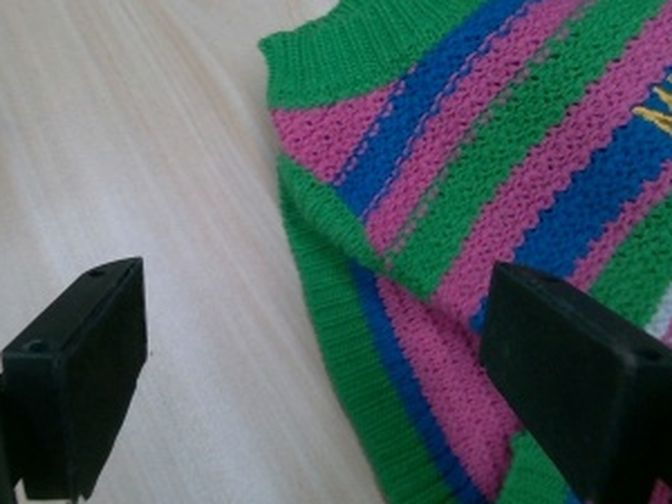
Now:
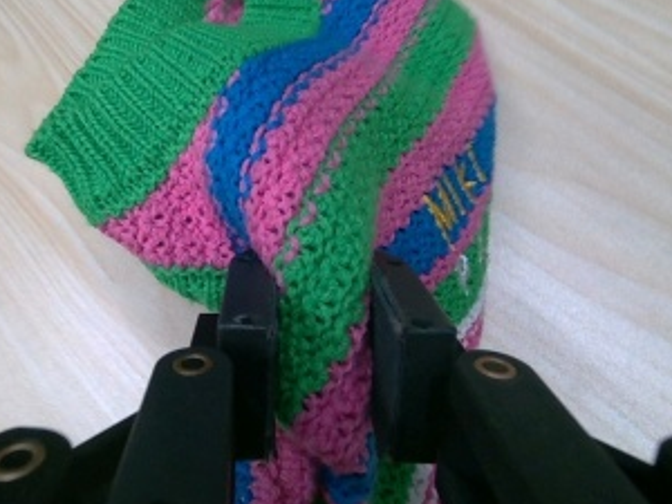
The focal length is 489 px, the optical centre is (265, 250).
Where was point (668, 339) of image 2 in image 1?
out of view
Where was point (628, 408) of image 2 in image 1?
out of view
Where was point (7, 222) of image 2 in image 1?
[165, 73]
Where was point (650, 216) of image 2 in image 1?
out of view
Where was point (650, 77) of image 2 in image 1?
out of view
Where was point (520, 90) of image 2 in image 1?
out of view
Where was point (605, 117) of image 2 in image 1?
out of view
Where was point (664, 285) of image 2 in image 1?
out of view
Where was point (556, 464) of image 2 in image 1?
on the gripper
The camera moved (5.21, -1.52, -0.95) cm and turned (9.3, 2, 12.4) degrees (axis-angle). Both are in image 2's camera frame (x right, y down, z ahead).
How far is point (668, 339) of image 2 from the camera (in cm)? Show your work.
Same point in image 1: out of view, so can't triangulate
Depth by eye ≈ 14.0 cm
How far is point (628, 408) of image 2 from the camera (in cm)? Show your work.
Same point in image 1: out of view, so can't triangulate
Depth by eye ≈ 13.7 cm
